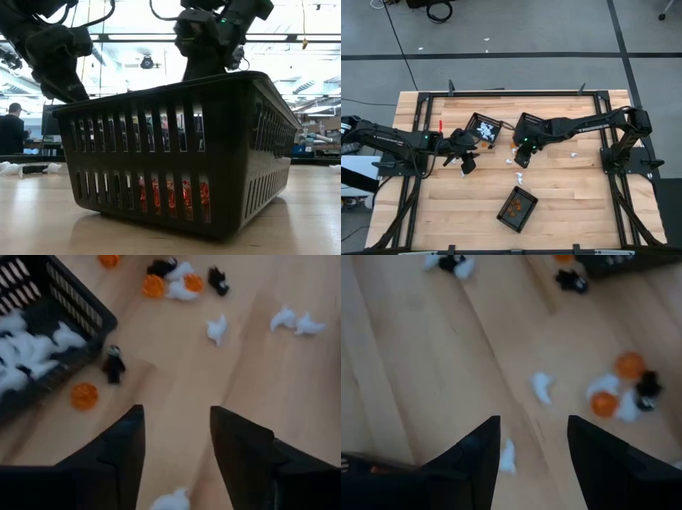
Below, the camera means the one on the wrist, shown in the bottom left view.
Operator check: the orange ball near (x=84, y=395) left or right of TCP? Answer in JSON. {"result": "left"}
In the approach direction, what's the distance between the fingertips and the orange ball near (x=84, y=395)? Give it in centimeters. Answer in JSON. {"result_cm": 9.2}
